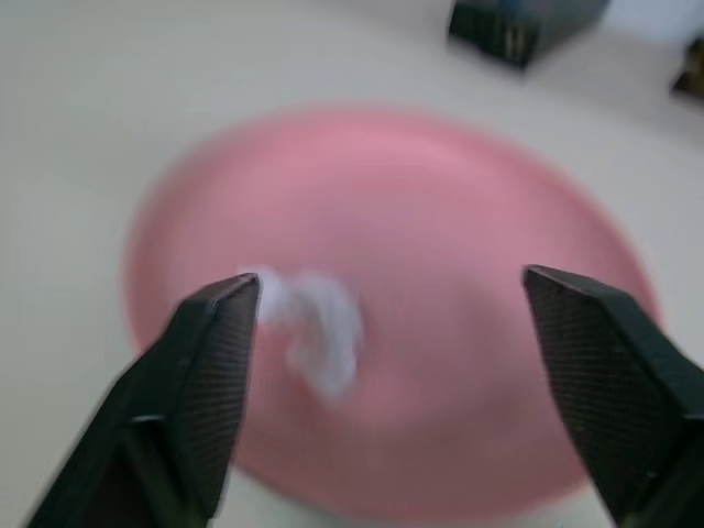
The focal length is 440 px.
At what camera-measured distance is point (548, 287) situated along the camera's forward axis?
0.09m

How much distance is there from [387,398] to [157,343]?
0.09 metres

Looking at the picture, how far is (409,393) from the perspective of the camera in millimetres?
146

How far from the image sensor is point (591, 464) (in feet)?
0.24

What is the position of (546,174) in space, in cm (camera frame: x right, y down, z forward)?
(9.8, -4.4, 21.5)

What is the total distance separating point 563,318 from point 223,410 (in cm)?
6.5

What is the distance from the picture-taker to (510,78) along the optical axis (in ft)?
1.10

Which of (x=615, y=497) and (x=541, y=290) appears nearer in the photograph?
(x=615, y=497)

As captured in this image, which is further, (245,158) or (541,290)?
(245,158)

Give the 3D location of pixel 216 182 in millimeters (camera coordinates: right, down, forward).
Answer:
(-57, -36, 190)

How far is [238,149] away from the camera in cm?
20.1

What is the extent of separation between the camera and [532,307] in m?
0.10

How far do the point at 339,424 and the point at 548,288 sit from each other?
0.08m

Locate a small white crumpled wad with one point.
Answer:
(317, 322)

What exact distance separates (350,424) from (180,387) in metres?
0.09

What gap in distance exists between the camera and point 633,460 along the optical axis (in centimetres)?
6.4

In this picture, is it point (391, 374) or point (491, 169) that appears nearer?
point (391, 374)

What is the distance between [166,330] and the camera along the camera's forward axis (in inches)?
2.76
